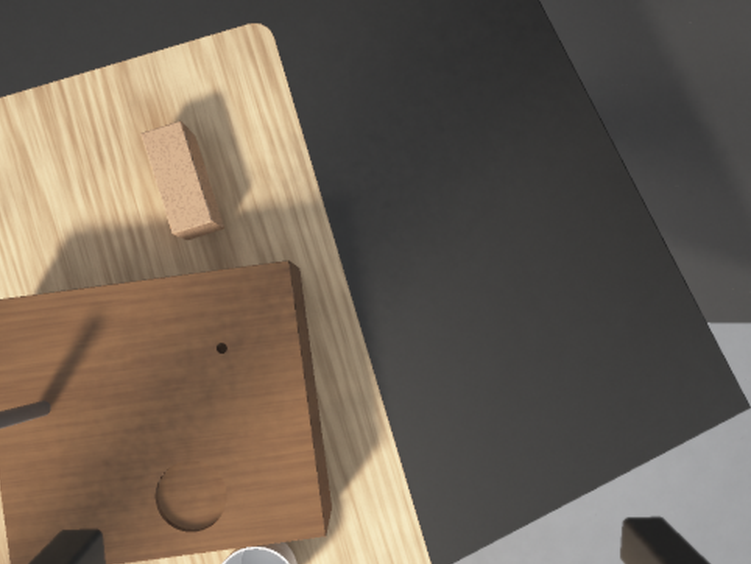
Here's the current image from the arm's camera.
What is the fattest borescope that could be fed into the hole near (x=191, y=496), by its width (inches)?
1.7 inches
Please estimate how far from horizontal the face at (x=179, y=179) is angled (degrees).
0 degrees
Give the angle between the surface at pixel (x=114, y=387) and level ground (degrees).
0 degrees
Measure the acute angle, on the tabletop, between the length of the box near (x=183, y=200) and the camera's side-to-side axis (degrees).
73 degrees
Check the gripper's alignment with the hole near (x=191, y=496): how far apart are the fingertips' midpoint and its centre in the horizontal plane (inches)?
5.1 inches
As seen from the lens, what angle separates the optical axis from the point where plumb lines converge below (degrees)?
4 degrees
